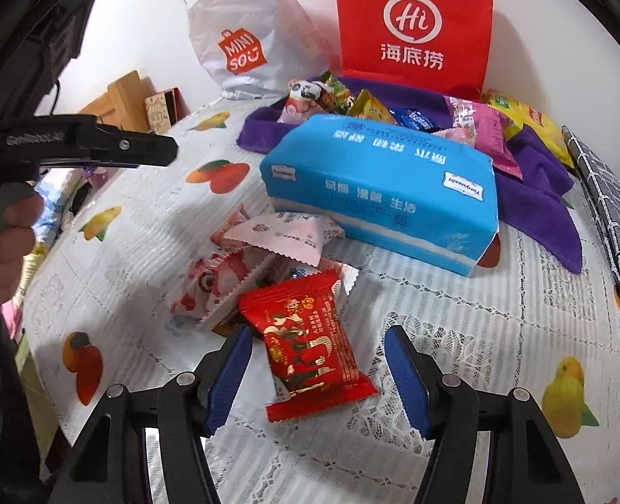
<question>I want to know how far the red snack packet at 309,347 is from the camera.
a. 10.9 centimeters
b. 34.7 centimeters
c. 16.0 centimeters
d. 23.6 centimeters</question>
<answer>a.</answer>
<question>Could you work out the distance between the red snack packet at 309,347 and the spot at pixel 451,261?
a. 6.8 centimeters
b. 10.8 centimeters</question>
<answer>b.</answer>
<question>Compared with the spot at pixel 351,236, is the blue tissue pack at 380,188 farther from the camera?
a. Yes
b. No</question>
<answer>b.</answer>
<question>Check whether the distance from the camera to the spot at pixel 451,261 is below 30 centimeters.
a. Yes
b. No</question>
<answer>a.</answer>
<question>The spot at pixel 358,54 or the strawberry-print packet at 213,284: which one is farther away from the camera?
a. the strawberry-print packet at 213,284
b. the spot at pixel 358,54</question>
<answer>b.</answer>
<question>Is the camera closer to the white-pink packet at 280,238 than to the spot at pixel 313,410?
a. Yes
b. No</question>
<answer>b.</answer>
